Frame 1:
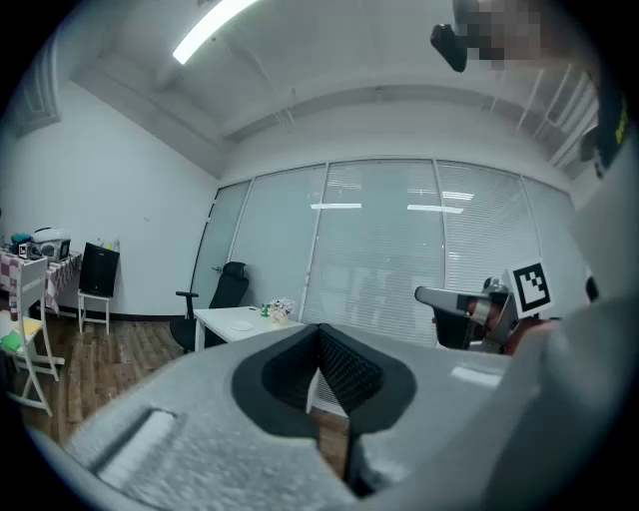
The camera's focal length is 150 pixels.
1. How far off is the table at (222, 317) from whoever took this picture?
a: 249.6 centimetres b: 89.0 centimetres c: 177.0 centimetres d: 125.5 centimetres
b
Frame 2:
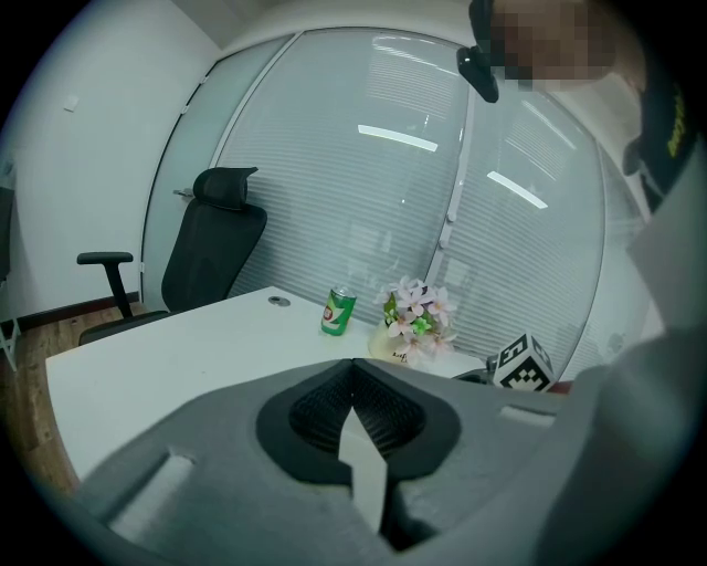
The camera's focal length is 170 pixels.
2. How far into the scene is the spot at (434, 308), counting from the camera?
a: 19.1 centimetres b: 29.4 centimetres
b
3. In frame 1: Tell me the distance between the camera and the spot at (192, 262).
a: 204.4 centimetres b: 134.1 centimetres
a
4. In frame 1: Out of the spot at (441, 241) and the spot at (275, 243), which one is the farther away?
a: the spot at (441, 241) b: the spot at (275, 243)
b
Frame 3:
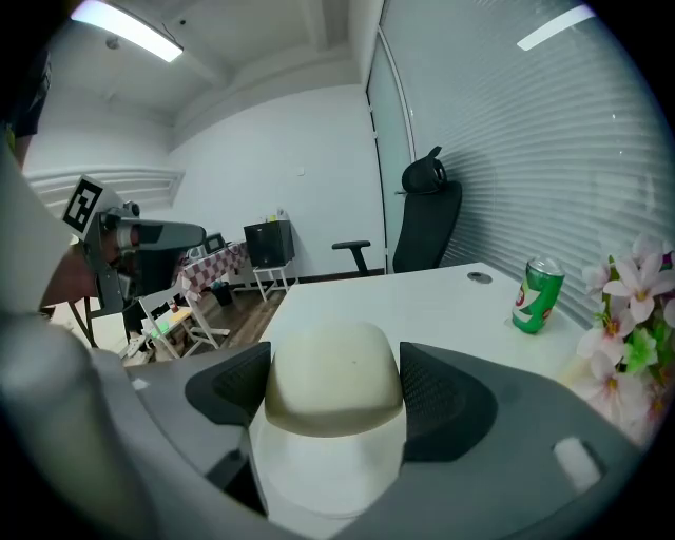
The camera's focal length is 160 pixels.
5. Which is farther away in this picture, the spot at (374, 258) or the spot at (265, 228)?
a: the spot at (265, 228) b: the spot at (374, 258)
b
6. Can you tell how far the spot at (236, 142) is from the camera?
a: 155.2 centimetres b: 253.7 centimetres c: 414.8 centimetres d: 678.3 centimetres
a
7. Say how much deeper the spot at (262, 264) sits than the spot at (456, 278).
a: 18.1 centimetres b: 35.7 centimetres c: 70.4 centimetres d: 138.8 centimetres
d
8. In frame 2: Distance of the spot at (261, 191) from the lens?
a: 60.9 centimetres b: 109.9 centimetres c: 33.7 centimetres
a
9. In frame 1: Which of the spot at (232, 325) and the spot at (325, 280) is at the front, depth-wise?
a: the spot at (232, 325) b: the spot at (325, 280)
a
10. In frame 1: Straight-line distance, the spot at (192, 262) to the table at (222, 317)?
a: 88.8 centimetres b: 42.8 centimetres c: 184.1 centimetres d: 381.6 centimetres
c
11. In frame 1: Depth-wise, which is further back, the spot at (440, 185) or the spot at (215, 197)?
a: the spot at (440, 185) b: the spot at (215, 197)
b
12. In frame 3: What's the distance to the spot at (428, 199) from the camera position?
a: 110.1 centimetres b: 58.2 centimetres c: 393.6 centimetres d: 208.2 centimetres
b
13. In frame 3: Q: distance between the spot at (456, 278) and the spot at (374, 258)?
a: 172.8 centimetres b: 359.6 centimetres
a
